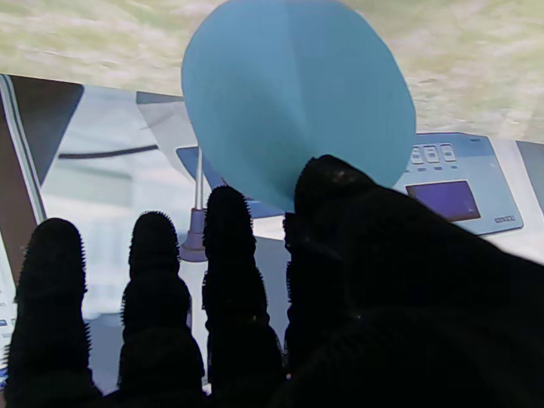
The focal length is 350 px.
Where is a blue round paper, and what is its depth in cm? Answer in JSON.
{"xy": [296, 95], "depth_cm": 10.7}
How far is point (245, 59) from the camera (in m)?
0.110
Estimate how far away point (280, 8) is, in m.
0.114
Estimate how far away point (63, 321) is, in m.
0.104
